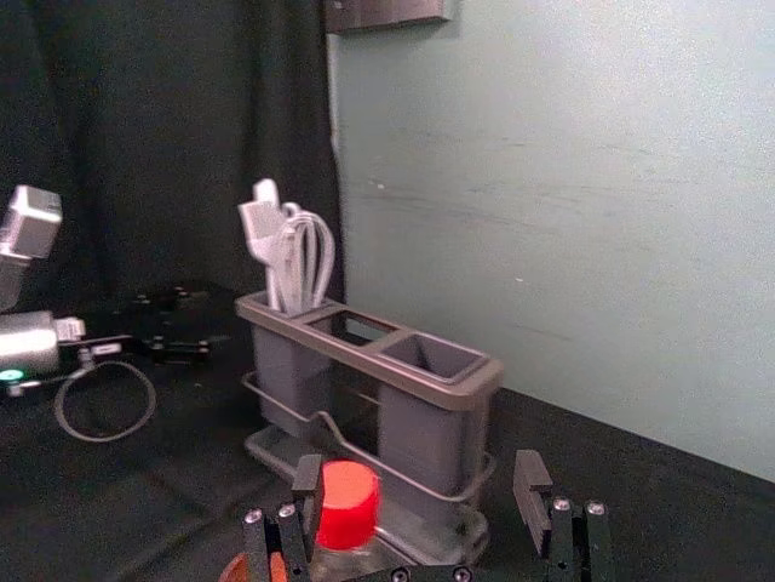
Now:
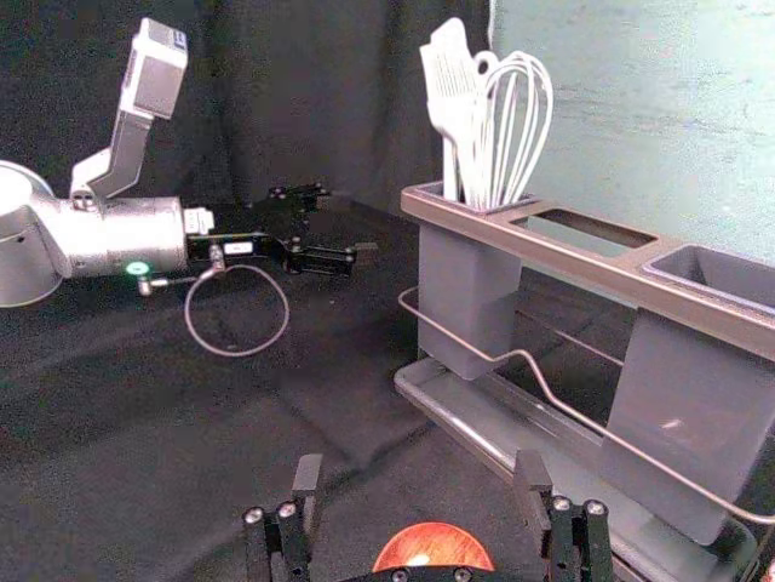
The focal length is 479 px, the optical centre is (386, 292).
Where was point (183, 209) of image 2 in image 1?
[55, 320]
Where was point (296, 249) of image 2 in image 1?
[157, 346]
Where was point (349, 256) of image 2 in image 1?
[203, 348]
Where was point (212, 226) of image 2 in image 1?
[82, 332]
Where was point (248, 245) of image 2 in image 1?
[115, 346]
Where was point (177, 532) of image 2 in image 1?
out of view
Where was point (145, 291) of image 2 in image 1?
[16, 393]
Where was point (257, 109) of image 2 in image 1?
[125, 210]
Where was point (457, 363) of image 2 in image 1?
[289, 426]
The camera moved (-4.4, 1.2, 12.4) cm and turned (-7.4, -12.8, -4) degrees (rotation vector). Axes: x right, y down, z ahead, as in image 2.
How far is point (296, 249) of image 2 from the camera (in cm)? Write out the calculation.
Same point in image 1: (157, 346)
Lens distortion: small
With the camera's turn undone = (157, 346) rotated by (7.4, 12.8, 4) degrees = (277, 271)
Parallax in y = 271 - 249 = 22 px
Pixels from centre = 271 - 292 = -21 px
Depth = (focal length * move down - pixels from centre * move ahead) / parallax = (479 * 1.2 - (-21) * 12.4) / 22 = (574.8 - (-260.4)) / 22 = 835.2 / 22 = 38.0 cm
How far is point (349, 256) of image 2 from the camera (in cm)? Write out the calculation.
Same point in image 1: (203, 348)
Lens distortion: small
With the camera's turn undone = (203, 348) rotated by (7.4, 12.8, 4) degrees = (317, 276)
Parallax in x = 317 - 349 = -32 px
Pixels from centre = 317 - 386 = -69 px
Depth = (focal length * move right - pixels from centre * move ahead) / parallax = (479 * (-4.4) - (-69) * 12.4) / (-32) = (-2107.6 - (-855.6)) / (-32) = -1252 / (-32) = 39.1 cm
